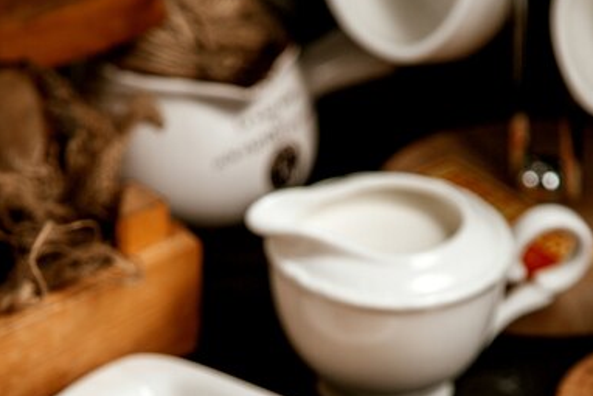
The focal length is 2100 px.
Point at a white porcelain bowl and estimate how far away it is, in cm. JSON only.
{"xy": [218, 138], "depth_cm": 81.5}
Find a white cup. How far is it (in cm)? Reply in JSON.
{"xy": [404, 284], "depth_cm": 71.5}
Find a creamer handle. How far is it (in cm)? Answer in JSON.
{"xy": [544, 277], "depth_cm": 77.1}
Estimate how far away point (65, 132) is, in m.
0.773
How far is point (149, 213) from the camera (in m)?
0.755
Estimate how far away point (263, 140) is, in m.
0.828
